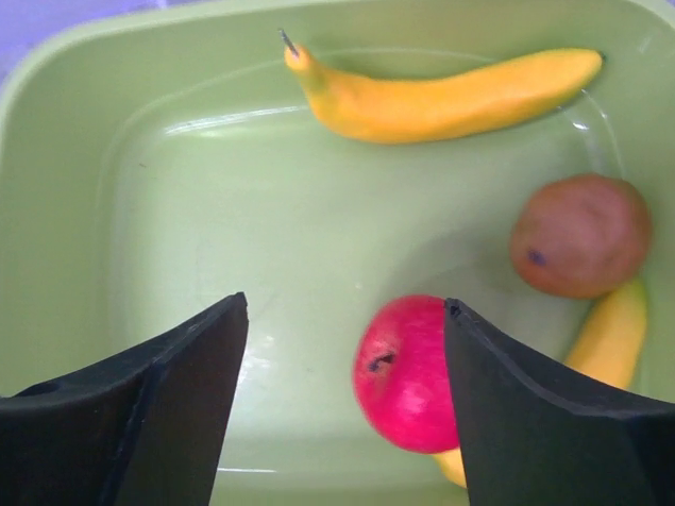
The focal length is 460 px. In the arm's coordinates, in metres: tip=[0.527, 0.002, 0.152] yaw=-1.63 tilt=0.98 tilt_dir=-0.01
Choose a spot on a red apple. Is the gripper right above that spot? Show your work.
Red apple: at (400, 375)
Spot straight below the gripper: (368, 304)
Gap right in the image ≈ 0.018 m
Gap up in the image ≈ -0.032 m
Image right, in the arm's axes = (cos(yaw), sin(yaw)) = (cos(-1.63), sin(-1.63)) = (-0.059, -0.998)
Image up, in the arm's axes = (-sin(yaw), cos(yaw)) = (0.998, -0.059)
Move = gap right × image right + gap up × image up = 0.018 × (-0.059, -0.998) + (-0.032) × (0.998, -0.059) = (-0.033, -0.016) m
Goal = tip + move = (0.527, 0.002) + (-0.033, -0.016) = (0.494, -0.014) m
Length of the move = √((-0.033)² + (-0.016)²) = 0.037 m
Lined up (within 0.02 m)? 0.037 ≥ 0.02, so no
